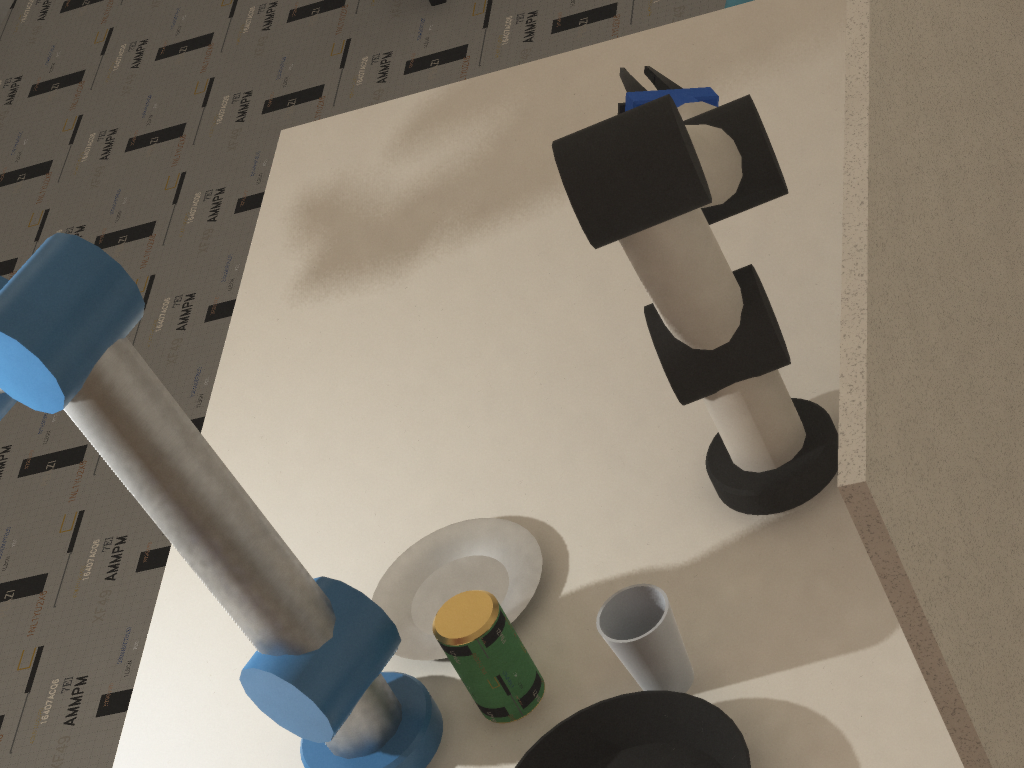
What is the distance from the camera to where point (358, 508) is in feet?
9.36

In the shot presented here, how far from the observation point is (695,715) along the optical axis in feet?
7.90

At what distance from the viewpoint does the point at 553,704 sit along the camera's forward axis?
2533mm

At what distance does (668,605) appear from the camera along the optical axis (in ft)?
7.96

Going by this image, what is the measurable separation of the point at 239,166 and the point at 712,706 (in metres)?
2.96

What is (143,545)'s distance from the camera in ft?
14.60

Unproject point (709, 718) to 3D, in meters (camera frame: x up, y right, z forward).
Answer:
(-0.295, 0.174, 2.395)

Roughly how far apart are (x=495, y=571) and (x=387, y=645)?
8.93 inches

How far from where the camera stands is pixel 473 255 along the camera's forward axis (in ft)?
10.17

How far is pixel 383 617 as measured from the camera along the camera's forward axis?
2487 millimetres

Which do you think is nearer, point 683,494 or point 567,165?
point 567,165

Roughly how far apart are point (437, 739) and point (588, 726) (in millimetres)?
170

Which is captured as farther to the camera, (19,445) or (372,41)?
(372,41)

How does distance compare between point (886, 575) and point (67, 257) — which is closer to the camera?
point (886, 575)

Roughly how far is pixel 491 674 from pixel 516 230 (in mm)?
756

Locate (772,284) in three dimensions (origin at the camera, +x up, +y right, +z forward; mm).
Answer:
(105, 274, 2853)

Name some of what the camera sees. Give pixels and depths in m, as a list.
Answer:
- cup [646, 638]: 2.412 m

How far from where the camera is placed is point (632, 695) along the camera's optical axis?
7.997 feet
